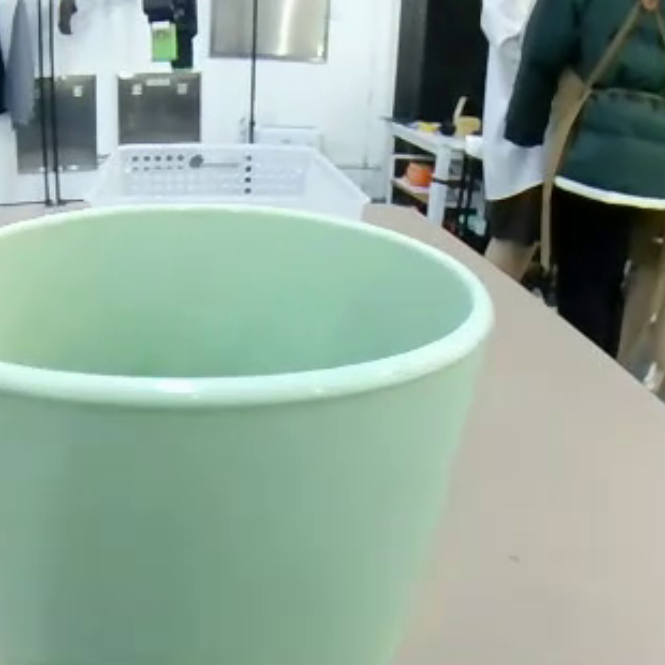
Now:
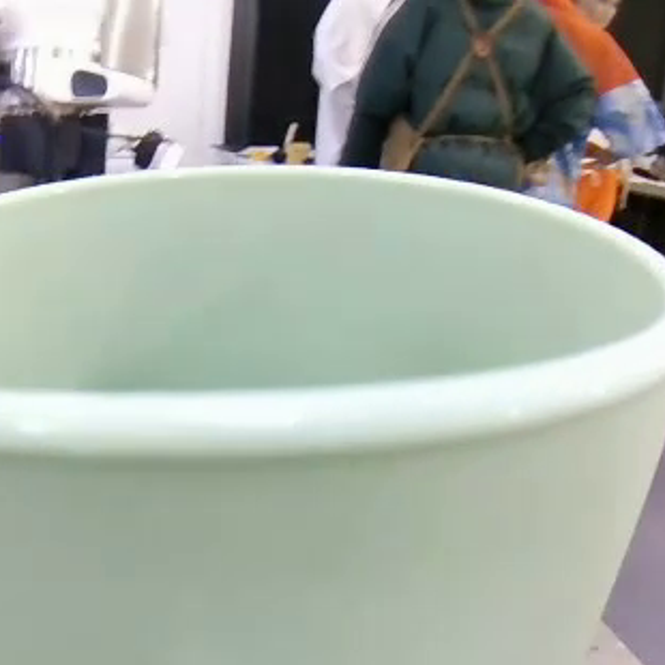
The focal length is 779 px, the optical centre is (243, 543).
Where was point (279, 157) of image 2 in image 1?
[448, 129]
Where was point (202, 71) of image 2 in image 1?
[372, 48]
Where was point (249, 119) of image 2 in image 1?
[419, 91]
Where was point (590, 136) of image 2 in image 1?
out of view
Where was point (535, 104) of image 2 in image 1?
out of view
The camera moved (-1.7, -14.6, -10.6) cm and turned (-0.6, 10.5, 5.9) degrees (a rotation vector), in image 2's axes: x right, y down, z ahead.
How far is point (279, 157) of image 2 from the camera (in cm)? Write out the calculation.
Same point in image 1: (448, 129)
Lens distortion: too large to triangulate
Depth by eye ≈ 294.0 cm
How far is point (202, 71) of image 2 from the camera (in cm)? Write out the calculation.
Same point in image 1: (372, 48)
Lens distortion: too large to triangulate
Depth by eye ≈ 336.8 cm
